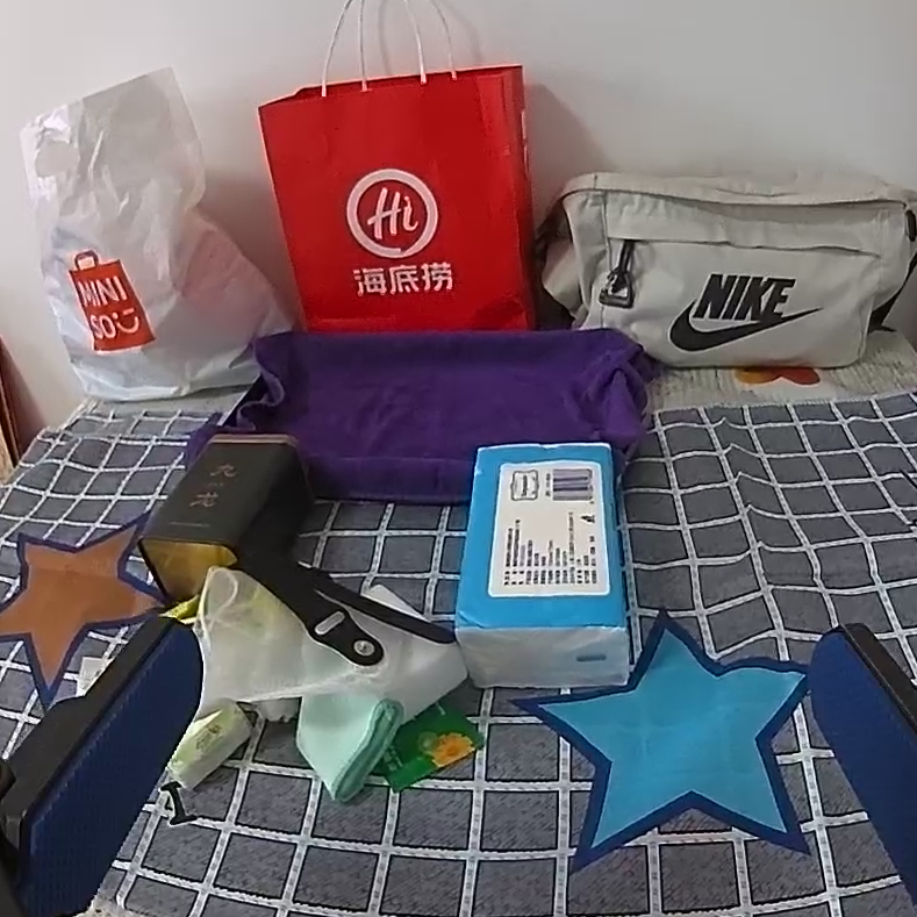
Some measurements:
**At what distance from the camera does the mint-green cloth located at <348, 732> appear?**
32.8 cm or so.

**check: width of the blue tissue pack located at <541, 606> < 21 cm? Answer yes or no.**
yes

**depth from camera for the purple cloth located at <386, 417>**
Close to 62.1 cm.

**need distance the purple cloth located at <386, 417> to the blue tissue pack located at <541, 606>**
Estimated: 30.5 cm.

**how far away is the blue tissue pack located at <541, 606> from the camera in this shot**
36.0 cm or so.

